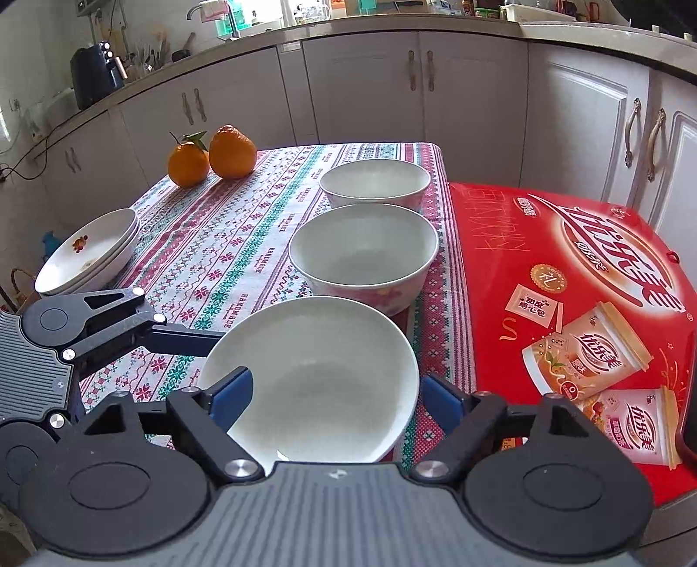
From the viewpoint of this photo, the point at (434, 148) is 0.50 m away.
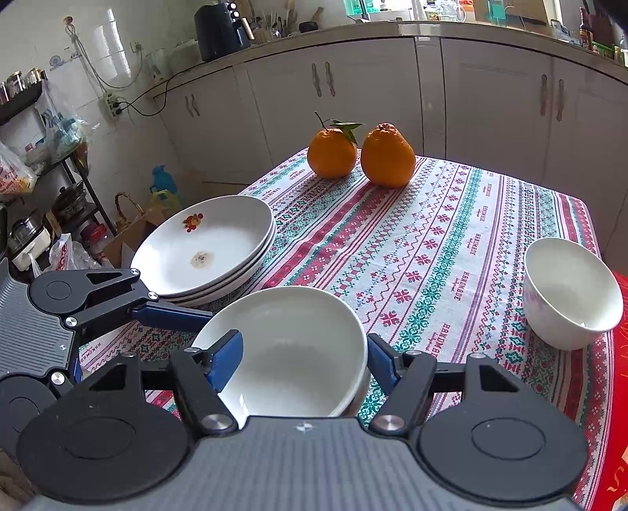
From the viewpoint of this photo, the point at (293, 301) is 0.18 m away.
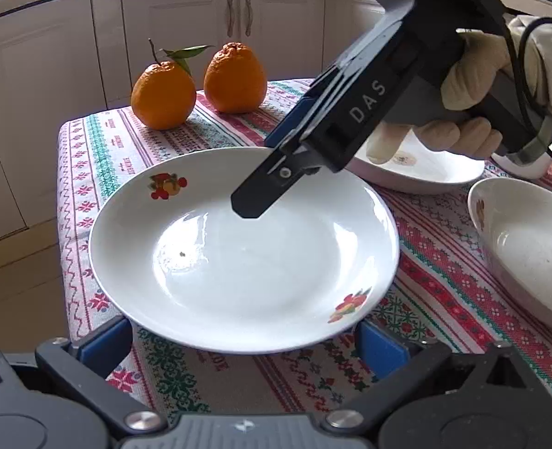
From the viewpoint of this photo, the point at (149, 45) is 0.88 m away.
